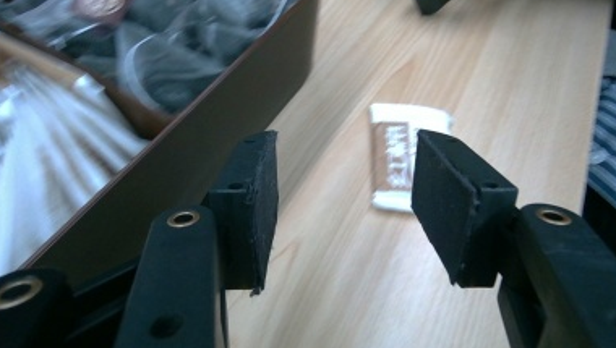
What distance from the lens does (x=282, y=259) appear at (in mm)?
163

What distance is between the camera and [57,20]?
146 millimetres

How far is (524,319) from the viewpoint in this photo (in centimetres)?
6.7

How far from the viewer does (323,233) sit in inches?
6.71

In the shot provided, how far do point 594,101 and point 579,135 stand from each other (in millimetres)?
37

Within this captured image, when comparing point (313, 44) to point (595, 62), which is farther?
point (595, 62)

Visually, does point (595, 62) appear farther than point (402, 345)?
Yes

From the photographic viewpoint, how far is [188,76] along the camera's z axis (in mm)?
137

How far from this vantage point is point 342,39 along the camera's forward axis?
236 millimetres

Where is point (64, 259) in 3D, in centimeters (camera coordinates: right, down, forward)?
(-7.0, 2.5, 10.4)

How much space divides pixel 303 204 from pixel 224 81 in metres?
0.074

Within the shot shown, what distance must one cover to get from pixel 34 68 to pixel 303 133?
0.392 ft

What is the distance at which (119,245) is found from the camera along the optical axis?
12.4cm

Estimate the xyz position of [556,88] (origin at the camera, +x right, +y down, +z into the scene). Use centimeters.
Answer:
(16.9, -5.8, 23.0)

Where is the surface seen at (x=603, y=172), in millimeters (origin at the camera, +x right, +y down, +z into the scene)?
(202, -1, 229)

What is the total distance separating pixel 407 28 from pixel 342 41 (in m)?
0.051

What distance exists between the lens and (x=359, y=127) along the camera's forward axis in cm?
20.2

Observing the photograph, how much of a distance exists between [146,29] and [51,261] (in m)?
0.100

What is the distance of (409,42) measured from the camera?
0.240m

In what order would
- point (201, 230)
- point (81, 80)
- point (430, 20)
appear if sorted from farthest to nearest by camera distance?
point (430, 20) > point (81, 80) > point (201, 230)

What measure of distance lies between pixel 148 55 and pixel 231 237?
9.8cm

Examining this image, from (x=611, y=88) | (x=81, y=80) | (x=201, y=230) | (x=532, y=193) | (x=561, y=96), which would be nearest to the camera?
(x=201, y=230)

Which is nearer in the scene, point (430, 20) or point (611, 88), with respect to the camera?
point (430, 20)
